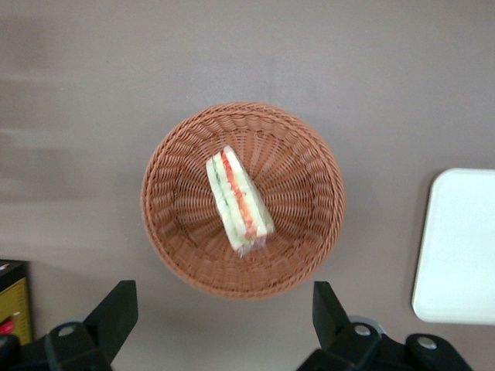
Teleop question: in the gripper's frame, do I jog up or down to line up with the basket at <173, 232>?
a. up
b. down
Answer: b
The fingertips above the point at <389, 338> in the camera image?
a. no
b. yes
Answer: b
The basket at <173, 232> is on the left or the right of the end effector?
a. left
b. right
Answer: a
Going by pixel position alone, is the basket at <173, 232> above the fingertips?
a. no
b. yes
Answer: b
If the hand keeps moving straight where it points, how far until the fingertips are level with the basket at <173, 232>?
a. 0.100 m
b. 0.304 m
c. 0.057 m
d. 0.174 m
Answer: b
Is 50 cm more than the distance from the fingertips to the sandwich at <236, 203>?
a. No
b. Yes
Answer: b
